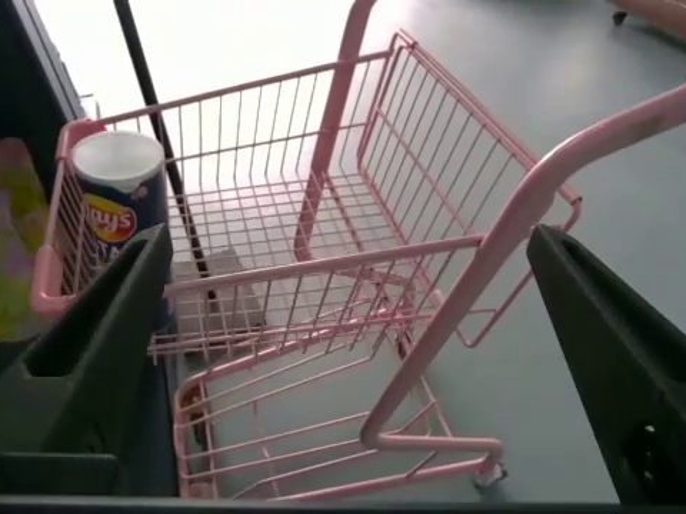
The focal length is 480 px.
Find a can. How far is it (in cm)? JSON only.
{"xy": [117, 156], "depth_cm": 38.5}
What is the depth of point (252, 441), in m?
1.00
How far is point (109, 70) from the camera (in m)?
2.22
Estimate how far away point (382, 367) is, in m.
1.14
